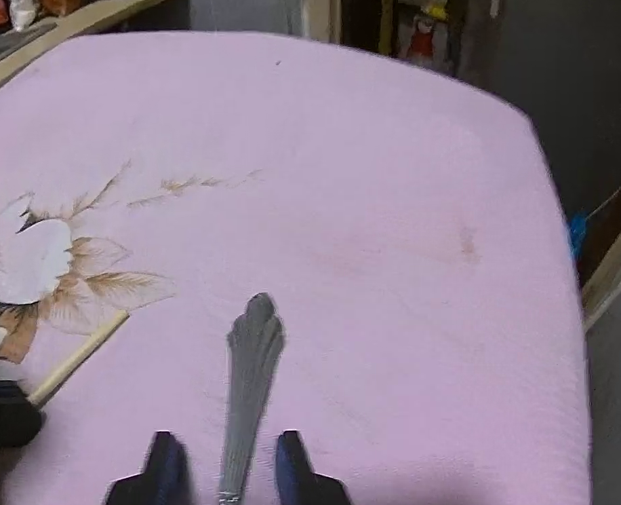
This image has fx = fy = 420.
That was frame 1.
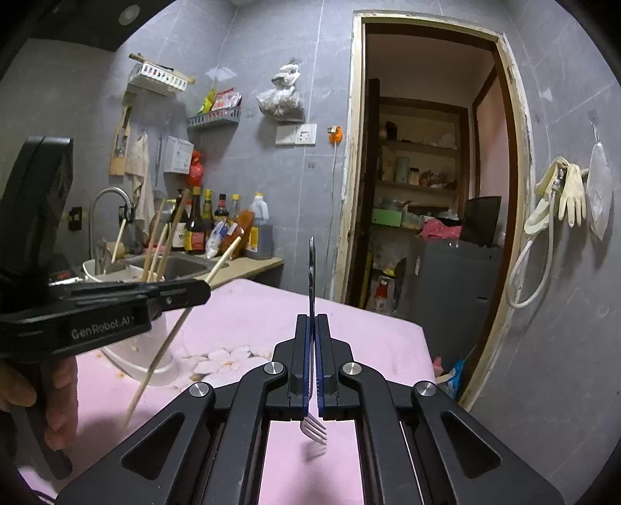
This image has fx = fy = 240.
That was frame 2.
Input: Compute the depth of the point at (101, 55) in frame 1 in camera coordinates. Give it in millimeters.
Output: 322
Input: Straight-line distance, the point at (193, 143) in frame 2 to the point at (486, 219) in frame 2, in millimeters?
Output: 1618
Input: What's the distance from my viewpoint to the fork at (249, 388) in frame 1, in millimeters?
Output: 127
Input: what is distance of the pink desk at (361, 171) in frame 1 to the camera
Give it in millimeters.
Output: 208
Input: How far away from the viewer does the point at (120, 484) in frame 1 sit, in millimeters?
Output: 78
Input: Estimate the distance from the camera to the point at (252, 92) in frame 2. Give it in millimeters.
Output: 879
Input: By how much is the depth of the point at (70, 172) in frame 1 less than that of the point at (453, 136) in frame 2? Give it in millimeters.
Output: 1444
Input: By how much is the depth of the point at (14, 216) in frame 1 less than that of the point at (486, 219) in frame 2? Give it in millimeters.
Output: 891
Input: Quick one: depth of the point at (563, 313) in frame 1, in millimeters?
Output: 159
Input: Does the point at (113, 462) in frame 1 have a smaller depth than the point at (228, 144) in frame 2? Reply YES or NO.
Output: YES
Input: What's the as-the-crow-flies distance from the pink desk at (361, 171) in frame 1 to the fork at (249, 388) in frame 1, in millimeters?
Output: 125
